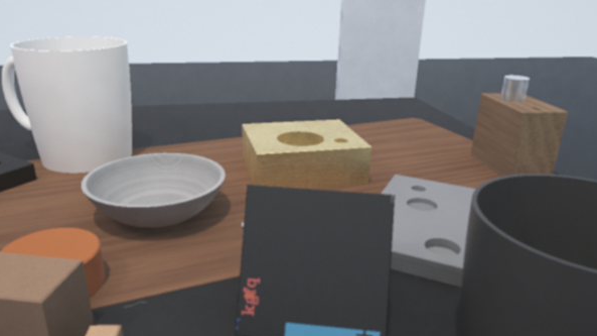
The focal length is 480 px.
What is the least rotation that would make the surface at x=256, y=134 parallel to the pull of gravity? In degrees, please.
90

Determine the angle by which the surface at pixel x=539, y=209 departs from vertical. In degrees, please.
2

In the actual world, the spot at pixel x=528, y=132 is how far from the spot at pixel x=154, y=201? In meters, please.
0.321

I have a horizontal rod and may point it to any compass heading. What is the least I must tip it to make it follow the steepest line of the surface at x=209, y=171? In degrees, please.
64

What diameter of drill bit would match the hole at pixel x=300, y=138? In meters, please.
0.042

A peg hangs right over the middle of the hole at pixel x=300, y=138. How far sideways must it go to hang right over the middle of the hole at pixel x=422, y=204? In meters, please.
0.123

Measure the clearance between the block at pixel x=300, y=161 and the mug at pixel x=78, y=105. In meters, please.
0.107

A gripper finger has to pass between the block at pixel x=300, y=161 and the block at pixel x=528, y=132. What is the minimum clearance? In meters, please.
0.128

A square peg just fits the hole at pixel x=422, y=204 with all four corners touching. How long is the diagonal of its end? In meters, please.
0.022

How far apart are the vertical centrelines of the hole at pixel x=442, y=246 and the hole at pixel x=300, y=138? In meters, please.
0.170

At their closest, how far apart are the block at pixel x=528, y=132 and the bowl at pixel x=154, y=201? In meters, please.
0.255

